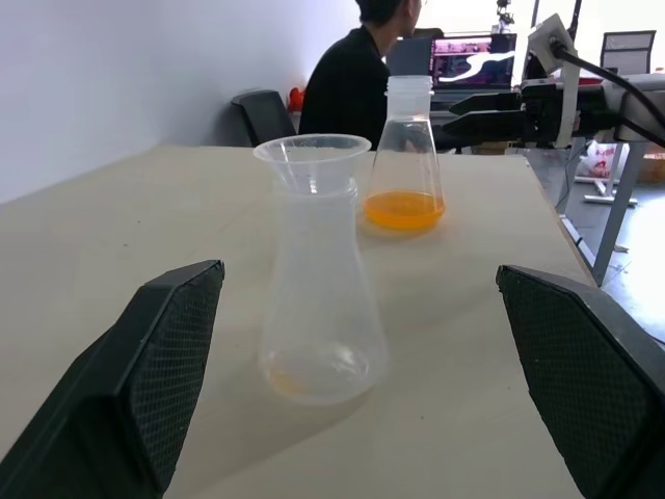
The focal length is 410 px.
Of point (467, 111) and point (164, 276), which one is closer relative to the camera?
point (164, 276)

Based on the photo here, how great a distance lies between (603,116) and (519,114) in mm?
68

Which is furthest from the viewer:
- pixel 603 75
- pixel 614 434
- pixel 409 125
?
pixel 409 125

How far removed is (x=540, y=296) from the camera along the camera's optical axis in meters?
0.082

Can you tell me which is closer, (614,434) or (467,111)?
(614,434)

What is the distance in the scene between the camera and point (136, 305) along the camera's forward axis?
0.070 metres

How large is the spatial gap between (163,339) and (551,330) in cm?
7.1

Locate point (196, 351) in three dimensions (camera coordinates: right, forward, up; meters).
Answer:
(-0.027, 0.081, -0.020)

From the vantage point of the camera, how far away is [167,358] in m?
0.068

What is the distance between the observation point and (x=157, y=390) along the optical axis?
64mm

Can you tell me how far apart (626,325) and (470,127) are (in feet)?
1.058

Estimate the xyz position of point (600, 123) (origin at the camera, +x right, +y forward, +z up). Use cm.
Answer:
(22.6, 33.9, 10.8)

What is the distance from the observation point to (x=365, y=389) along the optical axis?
0.269m

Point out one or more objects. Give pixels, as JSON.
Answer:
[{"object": "lit screen", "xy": [473, 62]}, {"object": "person", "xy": [353, 77]}, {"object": "chair", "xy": [265, 112]}, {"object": "funnel", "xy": [314, 164]}]

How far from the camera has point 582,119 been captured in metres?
0.341

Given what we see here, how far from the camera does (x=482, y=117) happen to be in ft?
1.157

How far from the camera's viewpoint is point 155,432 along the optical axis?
64mm

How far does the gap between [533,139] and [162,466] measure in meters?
0.372
